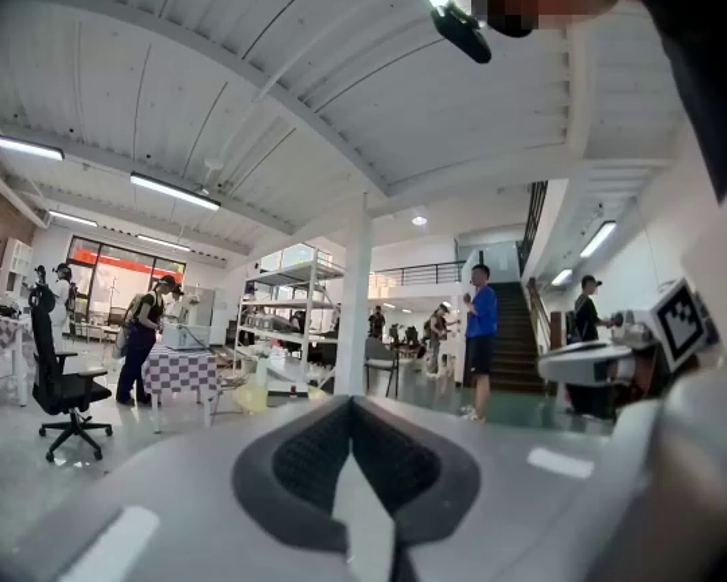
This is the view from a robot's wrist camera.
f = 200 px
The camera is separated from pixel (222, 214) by 2.95 m.
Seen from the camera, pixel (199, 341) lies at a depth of 1.73 m.
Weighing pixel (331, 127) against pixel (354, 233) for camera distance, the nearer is pixel (331, 127).
